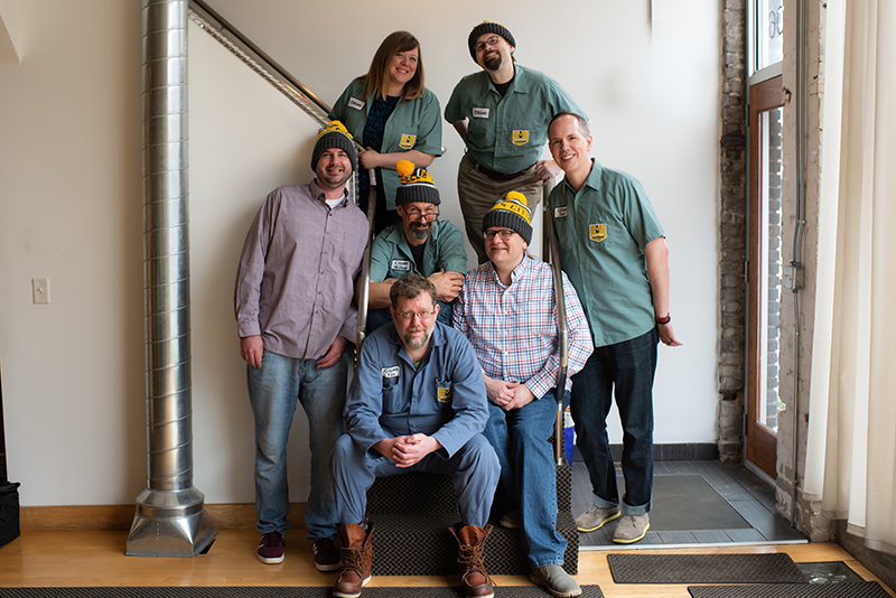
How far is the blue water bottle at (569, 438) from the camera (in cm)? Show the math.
Opposite edges: (569, 406), (568, 464)
Real span: about 26.5 cm
Apparent span = sqrt((569 - 568)^2 + (464 - 406)^2) = 58 px
Focal length: about 680 px
Distance from the camera = focal length * real span / apparent span = 680 * 26.5 / 58 = 310.7 cm
